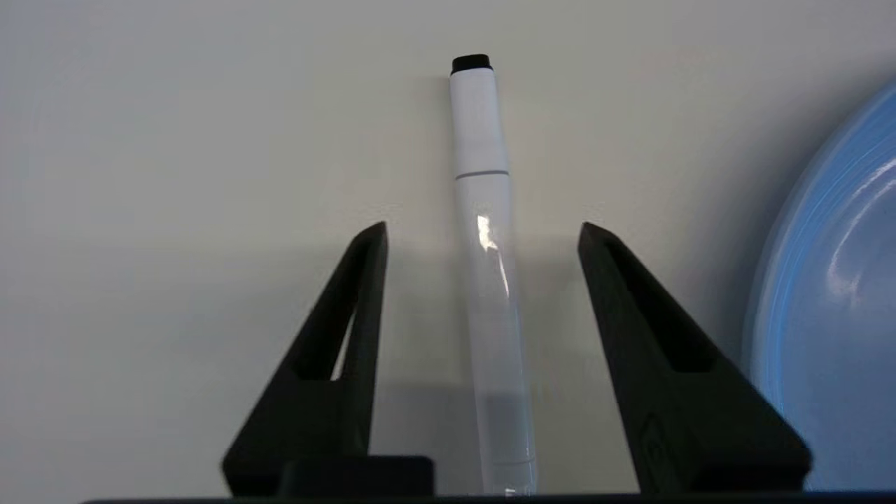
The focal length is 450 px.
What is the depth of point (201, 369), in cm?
14.4
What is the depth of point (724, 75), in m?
0.146
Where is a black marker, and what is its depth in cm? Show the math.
Position in the image: (490, 281)
Edges: (467, 277), (515, 272)
Span in pixels = √((515 - 467)² + (277 - 272)²) = 48 px
True span ≈ 1.4 cm
Distance from the camera = focal length · true span / span in pixels = 450 · 1.4 / 48 = 13.1 cm
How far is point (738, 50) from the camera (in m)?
0.146
